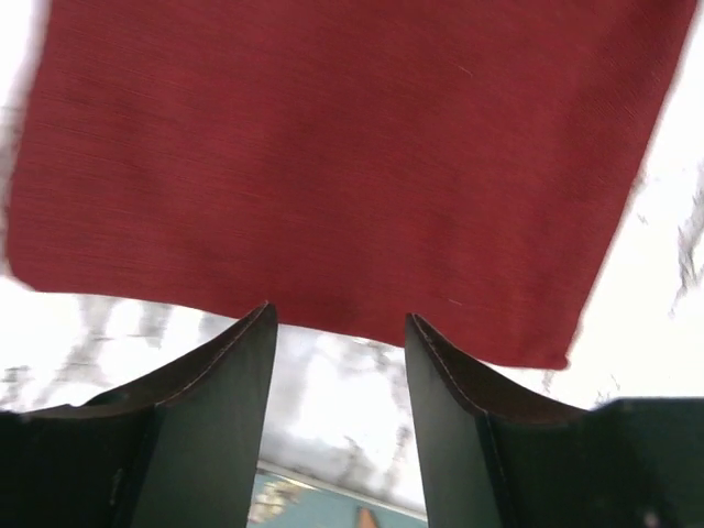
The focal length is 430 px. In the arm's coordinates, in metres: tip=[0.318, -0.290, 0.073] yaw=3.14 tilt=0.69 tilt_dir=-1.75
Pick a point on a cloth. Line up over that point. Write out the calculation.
Cloth: at (358, 164)
Spot straight below the gripper: (325, 289)
Gap right in the picture ≈ 0.015 m
Gap up in the picture ≈ 0.056 m
Picture right, in the arm's axes = (cos(yaw), sin(yaw)) = (cos(3.14), sin(3.14)) = (-1.000, 0.002)
Picture up, in the arm's axes = (-sin(yaw), cos(yaw)) = (-0.002, -1.000)
Move = gap right * picture right + gap up * picture up = 0.015 * (-1.000, 0.002) + 0.056 * (-0.002, -1.000) = (-0.015, -0.056) m
New position = tip + move = (0.318, -0.290) + (-0.015, -0.056) = (0.303, -0.346) m
Distance to move = sqrt((-0.015)^2 + (-0.056)^2) = 0.058 m
Lined up already (within 0.02 m)? 0.058 >= 0.02, so no
